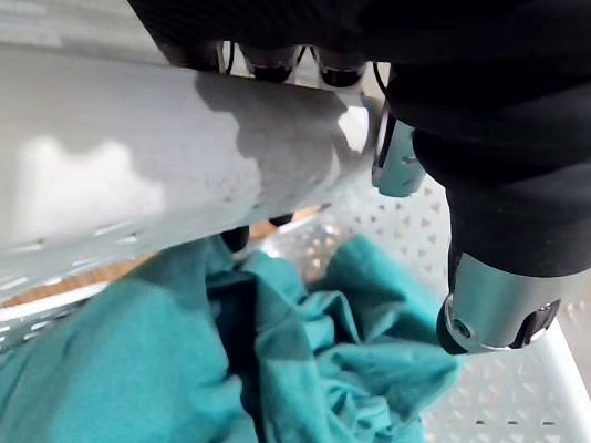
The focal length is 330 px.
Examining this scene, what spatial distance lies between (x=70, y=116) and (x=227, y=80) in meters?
0.031

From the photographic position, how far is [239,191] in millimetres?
76

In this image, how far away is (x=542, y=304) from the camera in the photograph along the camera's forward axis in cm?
6.9

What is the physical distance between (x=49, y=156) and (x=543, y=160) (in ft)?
0.234

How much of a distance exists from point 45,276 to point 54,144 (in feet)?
0.104

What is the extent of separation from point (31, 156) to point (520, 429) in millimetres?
226

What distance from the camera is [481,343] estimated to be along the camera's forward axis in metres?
0.083

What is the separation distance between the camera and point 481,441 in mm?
178

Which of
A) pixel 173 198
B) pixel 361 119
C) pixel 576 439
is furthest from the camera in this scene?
pixel 576 439

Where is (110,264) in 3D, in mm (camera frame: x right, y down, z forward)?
(-46, 11, 83)

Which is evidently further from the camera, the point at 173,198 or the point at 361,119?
the point at 361,119

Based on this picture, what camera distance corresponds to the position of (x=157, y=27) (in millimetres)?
82

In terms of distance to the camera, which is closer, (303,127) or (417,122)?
(417,122)

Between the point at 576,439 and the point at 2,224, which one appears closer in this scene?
the point at 2,224

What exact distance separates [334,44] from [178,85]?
0.031m

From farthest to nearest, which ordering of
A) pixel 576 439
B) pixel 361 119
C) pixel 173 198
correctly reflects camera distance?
1. pixel 576 439
2. pixel 361 119
3. pixel 173 198

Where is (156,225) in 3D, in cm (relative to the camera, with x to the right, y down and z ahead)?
(-2.8, 0.1, 6.8)

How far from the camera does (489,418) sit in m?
0.173

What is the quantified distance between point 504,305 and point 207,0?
0.085m

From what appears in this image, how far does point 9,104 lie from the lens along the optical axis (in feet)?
0.149

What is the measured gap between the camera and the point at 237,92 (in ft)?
0.230

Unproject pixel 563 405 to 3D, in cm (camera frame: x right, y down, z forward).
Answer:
(12.7, 8.7, 15.1)

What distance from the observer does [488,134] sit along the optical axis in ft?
0.158
